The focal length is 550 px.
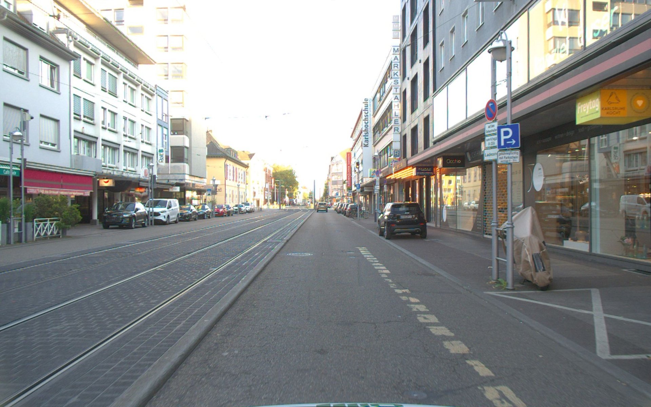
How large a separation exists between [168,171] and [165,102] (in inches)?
438

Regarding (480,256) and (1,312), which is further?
(480,256)

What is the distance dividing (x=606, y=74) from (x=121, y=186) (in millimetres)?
40580

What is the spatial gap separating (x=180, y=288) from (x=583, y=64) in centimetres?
849

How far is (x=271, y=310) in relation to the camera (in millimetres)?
7781

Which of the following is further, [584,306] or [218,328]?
[584,306]

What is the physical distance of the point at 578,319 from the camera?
7220 millimetres

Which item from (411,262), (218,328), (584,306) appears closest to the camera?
(218,328)

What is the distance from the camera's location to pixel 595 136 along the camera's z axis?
13599 mm

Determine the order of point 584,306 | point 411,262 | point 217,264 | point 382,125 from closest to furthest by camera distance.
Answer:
point 584,306
point 217,264
point 411,262
point 382,125

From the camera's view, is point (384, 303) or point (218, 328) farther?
point (384, 303)

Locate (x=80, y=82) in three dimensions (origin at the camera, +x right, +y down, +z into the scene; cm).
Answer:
(-1724, -772, 3772)

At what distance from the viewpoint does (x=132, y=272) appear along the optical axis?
11.4m

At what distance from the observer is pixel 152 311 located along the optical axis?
7.45 metres

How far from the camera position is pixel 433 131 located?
2919cm

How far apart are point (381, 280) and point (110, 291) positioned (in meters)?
5.12

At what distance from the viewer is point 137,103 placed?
4922 centimetres

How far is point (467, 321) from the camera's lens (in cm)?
731

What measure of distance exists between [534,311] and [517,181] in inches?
466

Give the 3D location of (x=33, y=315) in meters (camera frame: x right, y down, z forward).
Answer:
(-3.90, 1.44, 7.19)

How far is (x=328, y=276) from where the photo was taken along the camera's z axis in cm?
1143

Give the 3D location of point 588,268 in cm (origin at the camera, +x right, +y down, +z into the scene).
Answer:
(564, 142, 1197)

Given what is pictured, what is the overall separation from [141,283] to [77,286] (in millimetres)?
1070
